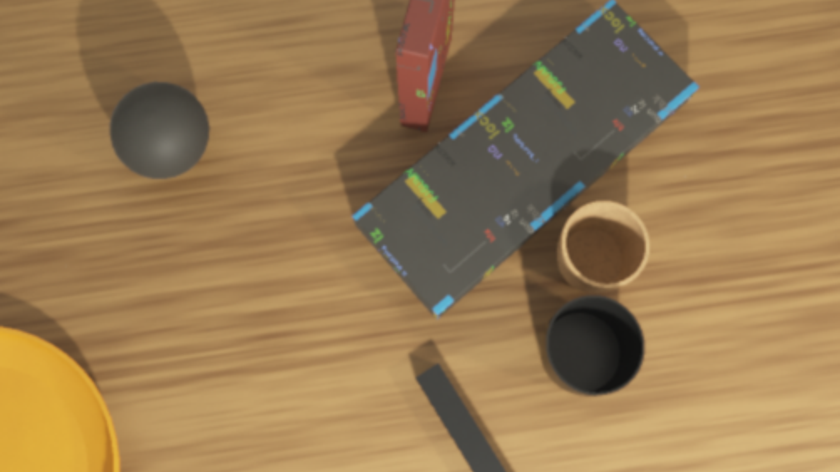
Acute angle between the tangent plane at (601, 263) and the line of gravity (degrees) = 90 deg
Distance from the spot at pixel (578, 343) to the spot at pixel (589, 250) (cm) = 5.6 cm
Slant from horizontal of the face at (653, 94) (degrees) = 0 deg
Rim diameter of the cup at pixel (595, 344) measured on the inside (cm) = 4.9 cm
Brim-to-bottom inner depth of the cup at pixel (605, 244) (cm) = 5.1 cm
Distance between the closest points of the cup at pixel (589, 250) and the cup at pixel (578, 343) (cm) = 0.6 cm
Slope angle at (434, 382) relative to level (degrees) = 0 deg
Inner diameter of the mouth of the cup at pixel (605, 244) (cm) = 4.3 cm
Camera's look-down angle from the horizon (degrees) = 80 deg
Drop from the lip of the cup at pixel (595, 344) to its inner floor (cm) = 5.2 cm
